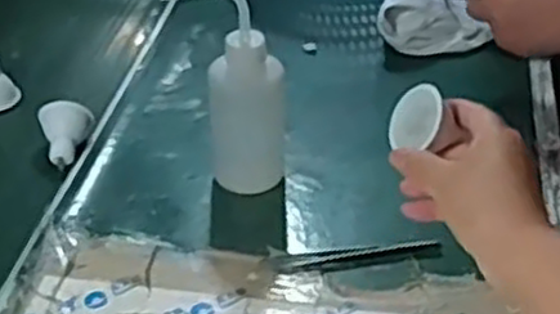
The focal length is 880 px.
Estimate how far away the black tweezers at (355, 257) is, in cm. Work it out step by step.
Edge pixels: (272, 267), (442, 248)
True size across the view: about 12.9 cm
Size in the image = sqrt((442 - 272)^2 + (267 - 248)^2) = 171 px
Depth = focal length * true size / size in the image = 880 * 12.9 / 171 = 66.4 cm
